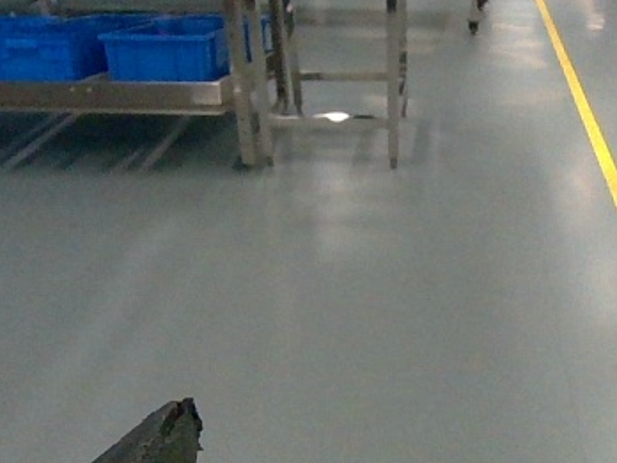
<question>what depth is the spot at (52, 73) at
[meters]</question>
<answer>2.59 m</answer>
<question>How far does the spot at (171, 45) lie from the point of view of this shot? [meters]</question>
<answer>2.43 m</answer>
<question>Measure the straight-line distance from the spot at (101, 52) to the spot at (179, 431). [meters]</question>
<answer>2.83 m</answer>
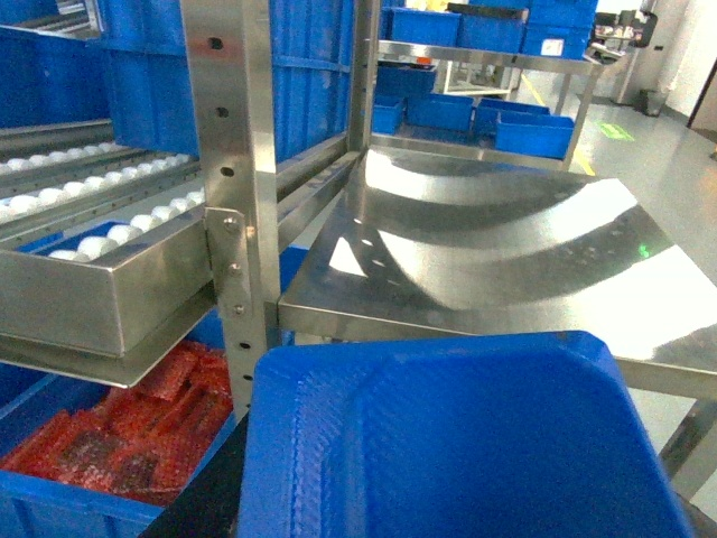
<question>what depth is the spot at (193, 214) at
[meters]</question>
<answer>0.42 m</answer>
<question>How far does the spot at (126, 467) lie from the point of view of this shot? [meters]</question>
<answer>0.71 m</answer>
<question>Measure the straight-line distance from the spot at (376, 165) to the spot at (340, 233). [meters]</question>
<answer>0.33 m</answer>
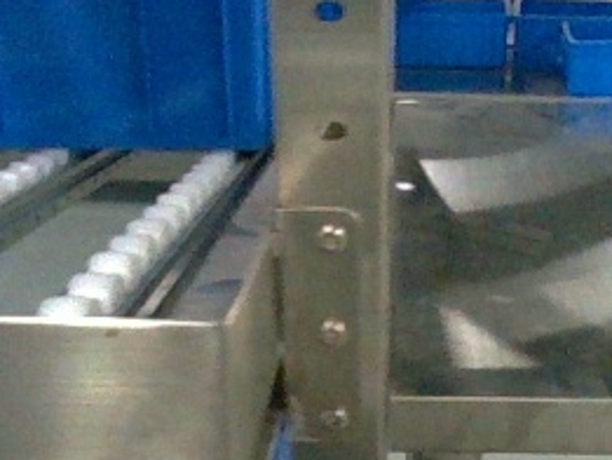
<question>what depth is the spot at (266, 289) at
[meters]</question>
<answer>0.41 m</answer>
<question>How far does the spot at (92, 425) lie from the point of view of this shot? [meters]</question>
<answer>0.32 m</answer>
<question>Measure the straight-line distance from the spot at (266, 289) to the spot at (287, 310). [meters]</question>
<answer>0.04 m</answer>
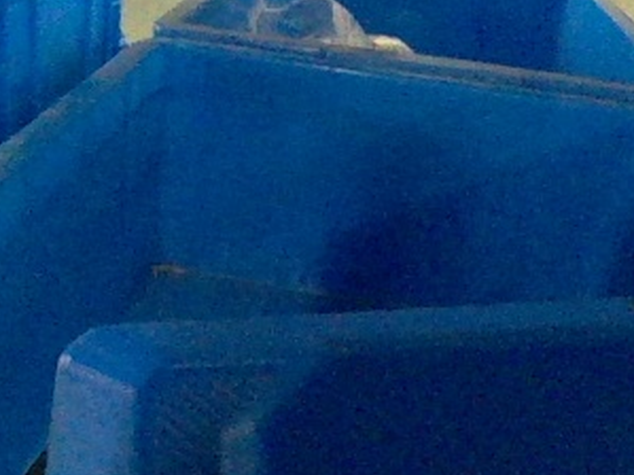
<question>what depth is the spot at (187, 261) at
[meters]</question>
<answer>0.57 m</answer>
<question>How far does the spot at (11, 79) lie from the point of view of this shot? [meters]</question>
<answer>0.71 m</answer>
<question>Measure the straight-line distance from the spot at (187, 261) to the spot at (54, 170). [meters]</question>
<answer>0.21 m</answer>
